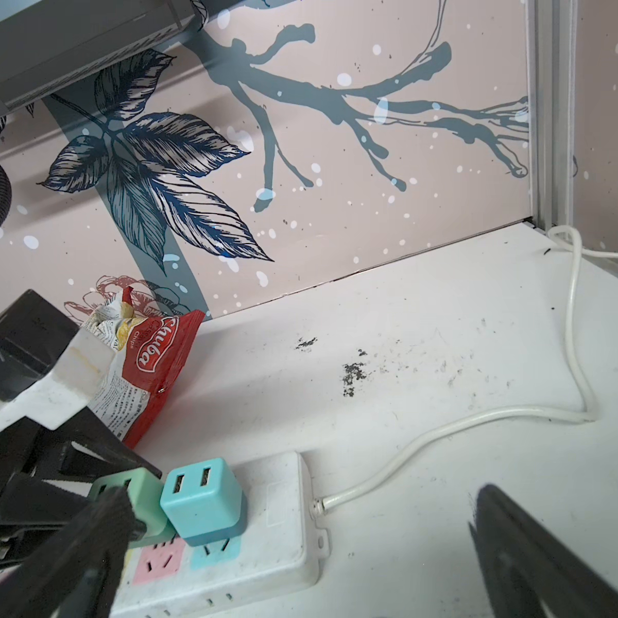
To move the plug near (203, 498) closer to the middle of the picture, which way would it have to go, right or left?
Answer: Right.
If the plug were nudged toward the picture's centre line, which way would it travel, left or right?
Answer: Right.
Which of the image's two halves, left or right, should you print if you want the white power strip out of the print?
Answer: Right.
